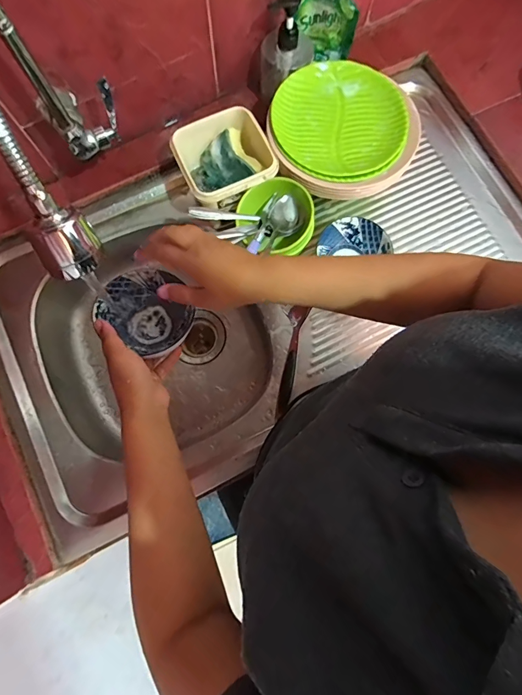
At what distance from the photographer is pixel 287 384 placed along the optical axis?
0.580 metres

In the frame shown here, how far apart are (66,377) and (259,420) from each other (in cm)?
33.9

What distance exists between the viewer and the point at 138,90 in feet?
1.835

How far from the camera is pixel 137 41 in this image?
500 millimetres

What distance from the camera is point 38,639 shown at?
0.501 metres

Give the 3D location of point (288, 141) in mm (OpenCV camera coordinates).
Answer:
(39, -292, 543)

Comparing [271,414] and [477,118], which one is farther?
[477,118]

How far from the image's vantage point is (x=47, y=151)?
567 millimetres

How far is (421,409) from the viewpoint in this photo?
220 millimetres

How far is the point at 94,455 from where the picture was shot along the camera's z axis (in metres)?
0.568

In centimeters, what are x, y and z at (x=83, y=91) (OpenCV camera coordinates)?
(-24.0, -34.6, 51.8)

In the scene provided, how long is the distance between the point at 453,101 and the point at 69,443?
33.12 inches

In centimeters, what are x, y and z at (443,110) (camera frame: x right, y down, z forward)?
(31.8, -41.4, 66.7)

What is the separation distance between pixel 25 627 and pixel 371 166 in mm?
770

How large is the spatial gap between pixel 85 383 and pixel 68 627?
36.6 centimetres

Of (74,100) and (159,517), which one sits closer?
(159,517)

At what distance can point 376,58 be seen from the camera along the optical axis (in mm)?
676

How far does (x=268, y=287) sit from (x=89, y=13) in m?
0.393

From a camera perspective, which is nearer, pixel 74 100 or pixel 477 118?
pixel 74 100

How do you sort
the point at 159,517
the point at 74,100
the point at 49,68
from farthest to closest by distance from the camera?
the point at 74,100
the point at 49,68
the point at 159,517

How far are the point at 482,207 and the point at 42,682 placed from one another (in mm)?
933

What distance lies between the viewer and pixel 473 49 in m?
0.653

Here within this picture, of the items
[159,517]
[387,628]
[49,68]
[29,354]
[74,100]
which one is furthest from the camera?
[29,354]
